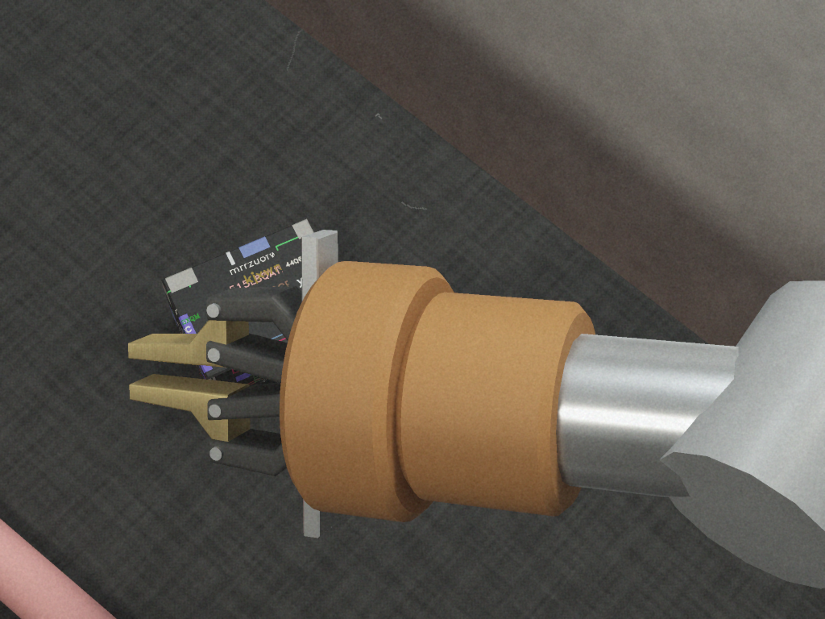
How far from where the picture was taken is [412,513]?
0.480m

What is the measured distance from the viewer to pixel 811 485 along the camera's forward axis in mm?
408

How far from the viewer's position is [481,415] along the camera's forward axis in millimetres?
445

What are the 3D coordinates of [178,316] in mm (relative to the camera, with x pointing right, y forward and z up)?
(-102, 655, -3)

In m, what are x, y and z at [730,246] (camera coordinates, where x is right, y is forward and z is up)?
(0.240, 1.135, 0.048)

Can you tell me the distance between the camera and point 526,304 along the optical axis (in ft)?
1.525

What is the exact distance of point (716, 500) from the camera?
43.7 cm

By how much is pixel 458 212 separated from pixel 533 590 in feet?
0.615

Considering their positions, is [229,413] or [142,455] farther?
[142,455]

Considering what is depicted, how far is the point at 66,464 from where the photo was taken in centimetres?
66.8

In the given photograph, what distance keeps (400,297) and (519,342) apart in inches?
1.59

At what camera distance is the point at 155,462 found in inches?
26.32

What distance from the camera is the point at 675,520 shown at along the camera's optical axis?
2.160 feet

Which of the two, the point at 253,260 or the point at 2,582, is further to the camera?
the point at 253,260

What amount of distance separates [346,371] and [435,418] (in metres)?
0.031

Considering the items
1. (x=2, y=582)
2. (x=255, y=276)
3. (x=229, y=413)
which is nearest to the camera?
(x=229, y=413)

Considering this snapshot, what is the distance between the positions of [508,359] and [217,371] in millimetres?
227

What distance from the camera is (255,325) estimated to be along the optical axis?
653mm

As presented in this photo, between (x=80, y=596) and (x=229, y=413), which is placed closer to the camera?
(x=229, y=413)

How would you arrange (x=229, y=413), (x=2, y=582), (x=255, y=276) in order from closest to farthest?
(x=229, y=413)
(x=2, y=582)
(x=255, y=276)

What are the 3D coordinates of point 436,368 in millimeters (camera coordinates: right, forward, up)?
(7, 452, -18)

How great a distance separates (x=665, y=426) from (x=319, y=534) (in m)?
0.129

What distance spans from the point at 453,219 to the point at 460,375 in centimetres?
28.0
